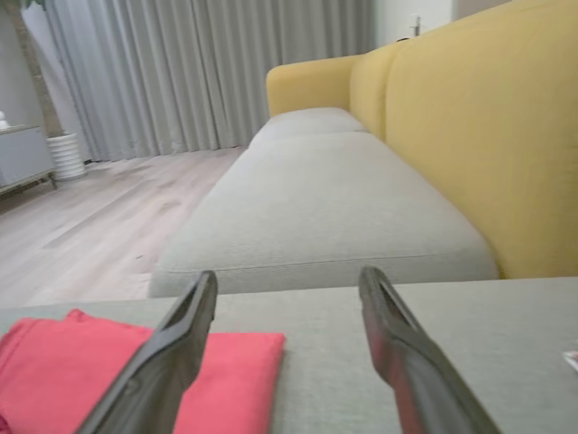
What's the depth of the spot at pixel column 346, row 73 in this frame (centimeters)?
Roughly 259.1 centimeters.
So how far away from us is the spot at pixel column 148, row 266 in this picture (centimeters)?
Roughly 132.5 centimeters.
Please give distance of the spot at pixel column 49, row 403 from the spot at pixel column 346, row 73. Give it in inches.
Roughly 106.1 inches.
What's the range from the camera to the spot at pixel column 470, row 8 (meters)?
Roughly 1.373 meters.
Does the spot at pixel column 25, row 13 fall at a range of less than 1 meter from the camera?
No.
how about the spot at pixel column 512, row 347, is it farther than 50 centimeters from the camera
No.
